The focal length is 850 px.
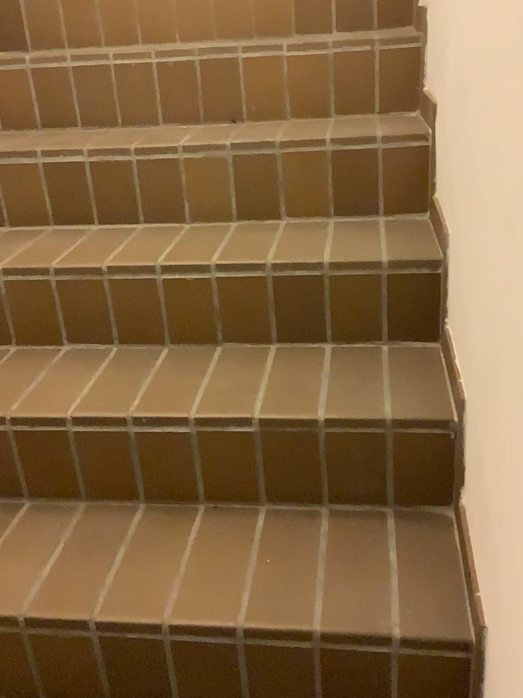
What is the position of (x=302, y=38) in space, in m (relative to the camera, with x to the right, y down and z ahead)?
(0.10, -0.76, 2.04)

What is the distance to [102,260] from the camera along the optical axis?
1670 millimetres

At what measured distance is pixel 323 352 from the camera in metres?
1.62

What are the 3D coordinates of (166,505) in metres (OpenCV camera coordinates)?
(-0.16, 0.27, 1.50)

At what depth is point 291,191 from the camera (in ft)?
5.95

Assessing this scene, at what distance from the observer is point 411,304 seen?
1.61m

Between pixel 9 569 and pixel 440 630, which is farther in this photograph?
pixel 9 569

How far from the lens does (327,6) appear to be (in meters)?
2.15

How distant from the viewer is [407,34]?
2053mm

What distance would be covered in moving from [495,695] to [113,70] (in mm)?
1628

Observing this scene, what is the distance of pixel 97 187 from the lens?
186 centimetres

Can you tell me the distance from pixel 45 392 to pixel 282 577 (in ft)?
1.78

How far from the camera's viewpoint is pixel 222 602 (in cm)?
127

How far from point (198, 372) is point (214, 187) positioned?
0.47 m

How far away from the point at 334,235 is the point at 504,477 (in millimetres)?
870

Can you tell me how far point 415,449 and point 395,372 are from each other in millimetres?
176

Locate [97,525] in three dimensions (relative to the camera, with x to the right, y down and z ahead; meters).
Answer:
(-0.28, 0.30, 1.46)

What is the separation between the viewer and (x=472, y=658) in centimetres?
119

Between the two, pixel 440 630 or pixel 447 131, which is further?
pixel 447 131

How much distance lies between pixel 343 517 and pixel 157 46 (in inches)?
49.1
